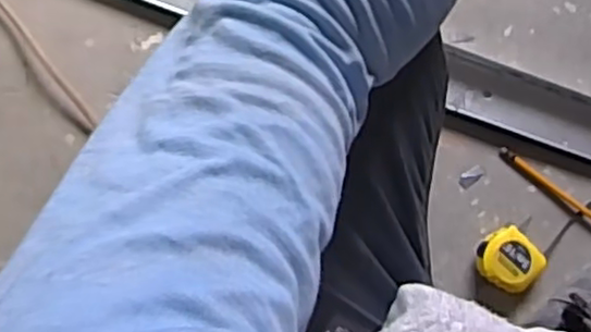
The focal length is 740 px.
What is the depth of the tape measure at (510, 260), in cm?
88.7
